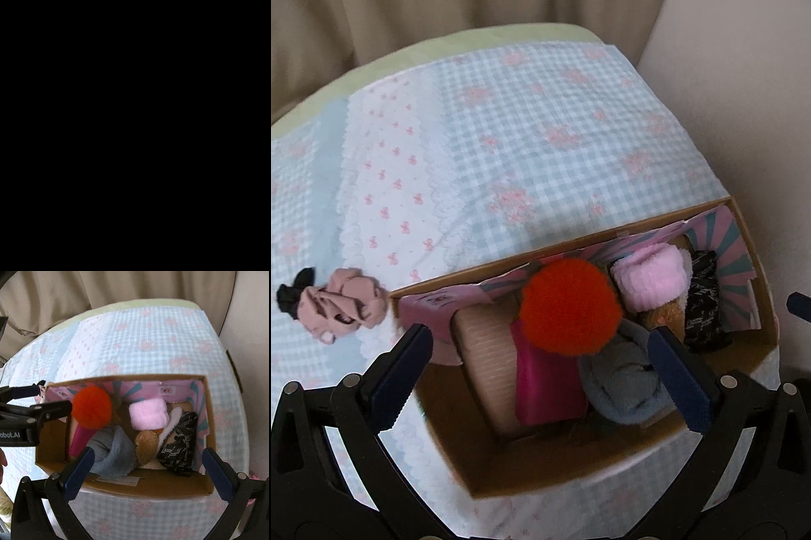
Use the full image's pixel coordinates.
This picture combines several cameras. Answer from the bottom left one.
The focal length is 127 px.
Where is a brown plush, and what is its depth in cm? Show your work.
Position in the image: (145, 446)
Endpoints: (135, 447), (157, 447)
Size in pixels = 157 − 135 = 22 px
Actual size ≈ 3.5 cm
Depth = focal length × actual size ÷ size in pixels = 127 × 3.5 ÷ 22 = 20.2 cm
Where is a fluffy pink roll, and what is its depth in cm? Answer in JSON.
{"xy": [149, 413], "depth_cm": 20.4}
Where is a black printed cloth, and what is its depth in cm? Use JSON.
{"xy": [180, 446], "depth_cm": 20.1}
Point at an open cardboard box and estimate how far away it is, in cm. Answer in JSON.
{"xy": [207, 420], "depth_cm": 15.7}
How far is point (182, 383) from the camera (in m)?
0.190
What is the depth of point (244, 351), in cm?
38.6
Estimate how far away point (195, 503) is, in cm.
19.9
